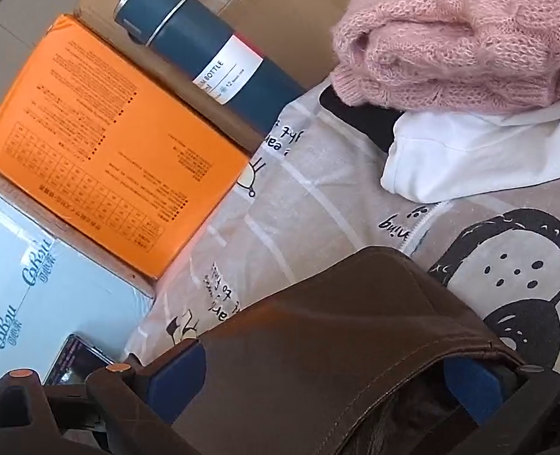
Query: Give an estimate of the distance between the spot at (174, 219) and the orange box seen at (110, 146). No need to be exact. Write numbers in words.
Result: One hundred eight millimetres.
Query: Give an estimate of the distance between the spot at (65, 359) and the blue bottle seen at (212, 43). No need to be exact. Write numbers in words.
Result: Three hundred forty-five millimetres.
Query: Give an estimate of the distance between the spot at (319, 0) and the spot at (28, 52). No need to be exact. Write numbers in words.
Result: Three thousand nine hundred fifty millimetres.
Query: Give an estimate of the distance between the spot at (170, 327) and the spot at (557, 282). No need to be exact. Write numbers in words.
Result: Two hundred sixty-nine millimetres.
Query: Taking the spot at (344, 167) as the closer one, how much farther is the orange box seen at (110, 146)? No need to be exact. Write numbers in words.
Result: One hundred sixty-five millimetres.
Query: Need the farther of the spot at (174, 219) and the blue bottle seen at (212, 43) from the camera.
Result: The spot at (174, 219).
